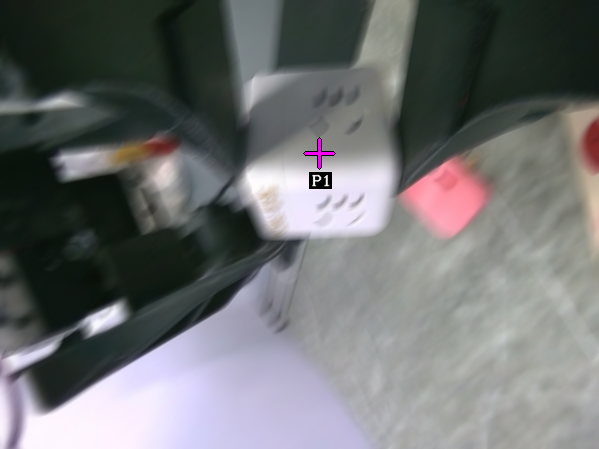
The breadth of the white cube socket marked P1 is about two inches.
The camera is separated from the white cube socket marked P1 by five inches.
